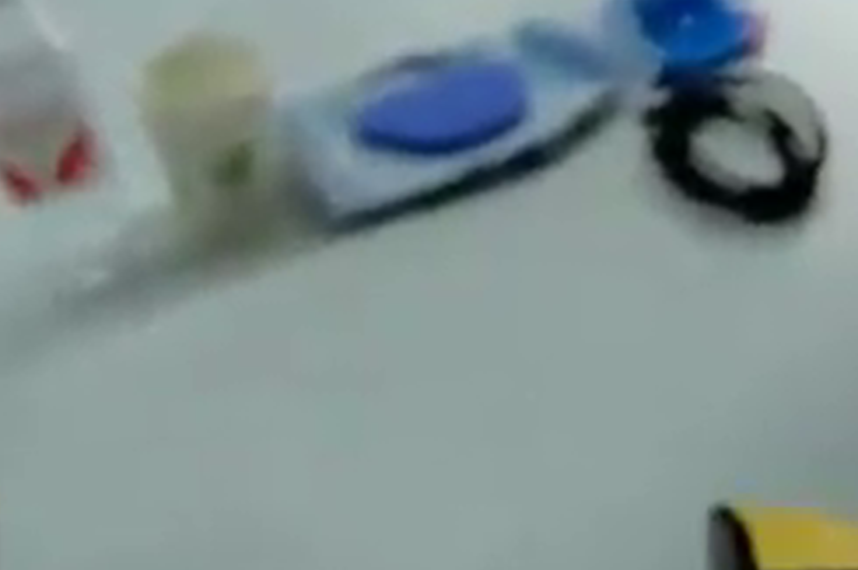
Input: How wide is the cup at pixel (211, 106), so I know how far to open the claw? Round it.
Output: 0.06 m
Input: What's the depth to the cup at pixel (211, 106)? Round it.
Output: 0.32 m
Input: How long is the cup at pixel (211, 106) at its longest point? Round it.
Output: 0.10 m
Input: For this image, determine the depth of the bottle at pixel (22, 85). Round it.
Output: 0.28 m
